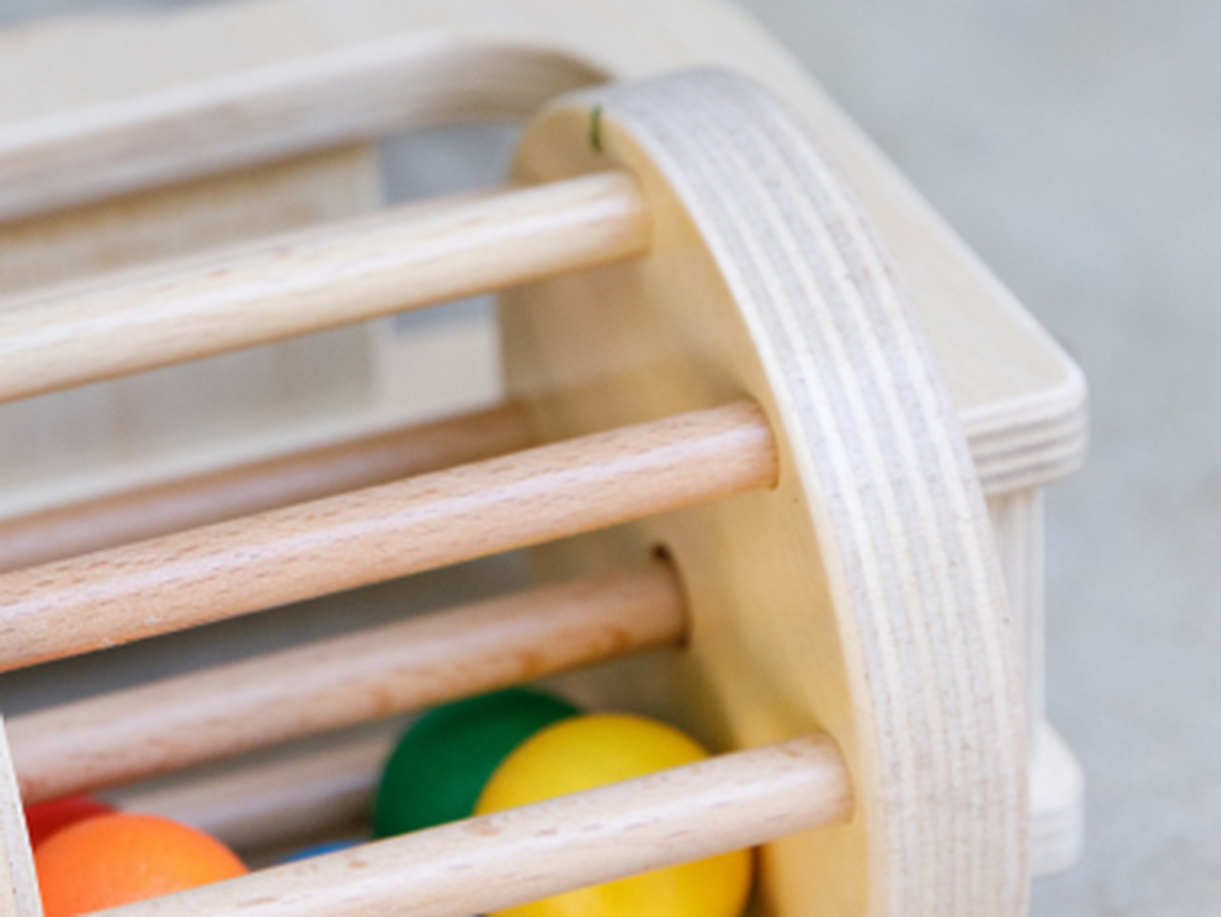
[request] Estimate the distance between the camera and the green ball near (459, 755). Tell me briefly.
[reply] Approximately 48.7 centimetres.
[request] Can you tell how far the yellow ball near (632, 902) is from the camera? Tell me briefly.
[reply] Estimated at 45.8 centimetres.
